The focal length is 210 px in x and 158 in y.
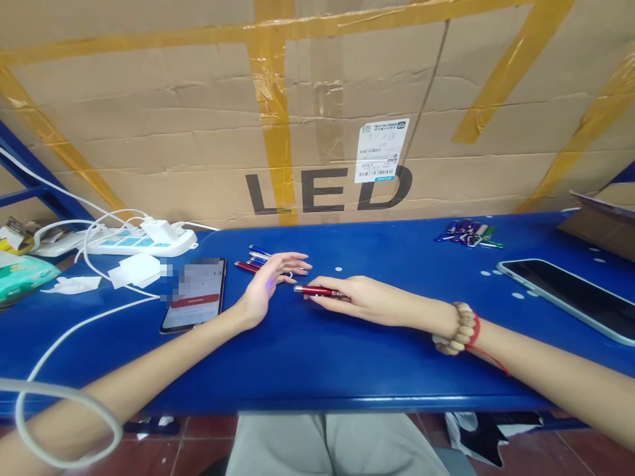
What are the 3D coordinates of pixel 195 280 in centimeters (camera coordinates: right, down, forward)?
(-19.5, 9.1, 30.8)

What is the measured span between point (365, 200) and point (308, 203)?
12.4 cm

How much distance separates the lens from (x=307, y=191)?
441mm

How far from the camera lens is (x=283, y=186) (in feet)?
1.387

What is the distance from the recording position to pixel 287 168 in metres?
0.399

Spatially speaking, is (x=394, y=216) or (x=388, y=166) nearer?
(x=388, y=166)

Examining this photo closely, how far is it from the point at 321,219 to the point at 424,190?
0.222 m

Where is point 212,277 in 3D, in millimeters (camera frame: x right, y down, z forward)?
(-170, 85, 316)

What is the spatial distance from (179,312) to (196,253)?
0.170 meters

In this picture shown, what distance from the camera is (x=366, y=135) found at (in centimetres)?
36.8

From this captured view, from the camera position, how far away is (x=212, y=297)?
27.9cm

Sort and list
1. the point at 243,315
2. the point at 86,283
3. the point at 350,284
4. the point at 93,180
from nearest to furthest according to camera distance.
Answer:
the point at 243,315 → the point at 350,284 → the point at 86,283 → the point at 93,180

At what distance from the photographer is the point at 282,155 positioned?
376 mm

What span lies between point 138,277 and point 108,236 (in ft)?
0.566

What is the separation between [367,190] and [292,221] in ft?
0.603

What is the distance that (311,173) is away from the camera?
413mm

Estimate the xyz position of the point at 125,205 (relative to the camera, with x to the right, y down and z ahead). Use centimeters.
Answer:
(-41.8, -9.5, 39.6)

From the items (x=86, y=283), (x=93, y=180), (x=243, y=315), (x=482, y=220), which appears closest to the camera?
(x=243, y=315)

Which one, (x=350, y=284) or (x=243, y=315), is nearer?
(x=243, y=315)

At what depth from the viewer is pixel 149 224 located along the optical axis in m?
0.339

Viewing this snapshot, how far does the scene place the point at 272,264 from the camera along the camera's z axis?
23.1 cm

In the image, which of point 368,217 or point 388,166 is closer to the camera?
point 388,166

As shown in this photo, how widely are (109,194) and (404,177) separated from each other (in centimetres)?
60.4
